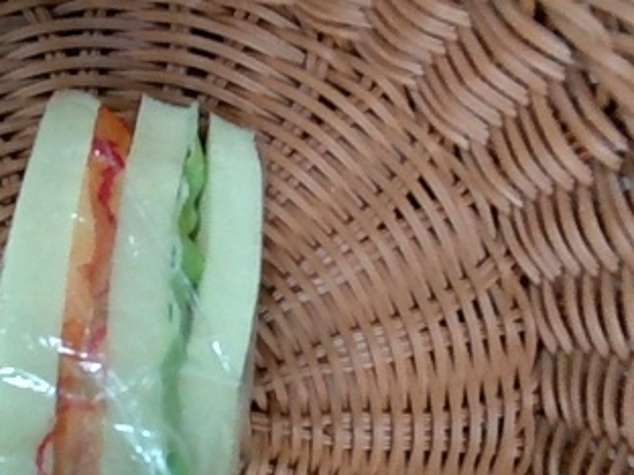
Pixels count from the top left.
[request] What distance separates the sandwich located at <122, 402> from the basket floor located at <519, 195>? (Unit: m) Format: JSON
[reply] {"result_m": 0.10}
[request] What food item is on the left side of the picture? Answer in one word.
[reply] Sandwich
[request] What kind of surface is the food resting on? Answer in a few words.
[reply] A brown woven wicker basket
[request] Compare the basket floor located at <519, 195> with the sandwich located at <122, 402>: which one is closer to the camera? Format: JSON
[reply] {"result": "sandwich"}
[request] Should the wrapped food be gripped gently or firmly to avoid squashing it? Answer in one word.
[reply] Gently
